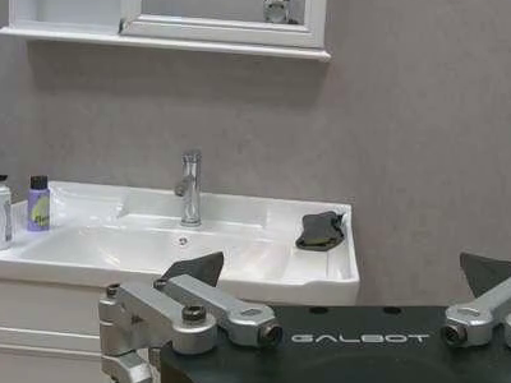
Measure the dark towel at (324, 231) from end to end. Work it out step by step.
True size: about 9.2 cm
Endpoints: (303, 231), (343, 231)
Apparent size = 343 - 303 = 40 px
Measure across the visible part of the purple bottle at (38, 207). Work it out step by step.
True size: about 12.3 cm
Endpoints: (38, 175), (38, 230)
Apparent size = 230 - 175 = 55 px
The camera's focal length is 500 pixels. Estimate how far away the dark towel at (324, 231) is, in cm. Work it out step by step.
Depth = focal length * true size / apparent size = 500 * 9.2 / 40 = 115.0 cm
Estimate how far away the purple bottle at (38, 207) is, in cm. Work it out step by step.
Depth = focal length * true size / apparent size = 500 * 12.3 / 55 = 111.8 cm
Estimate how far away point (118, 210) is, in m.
1.272
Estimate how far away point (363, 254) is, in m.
1.306
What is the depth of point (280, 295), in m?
0.849
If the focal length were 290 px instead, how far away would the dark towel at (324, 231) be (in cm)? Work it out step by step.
Depth = focal length * true size / apparent size = 290 * 9.2 / 40 = 66.7 cm
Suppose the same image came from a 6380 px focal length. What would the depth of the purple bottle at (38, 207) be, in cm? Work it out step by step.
Depth = focal length * true size / apparent size = 6380 * 12.3 / 55 = 1426.8 cm
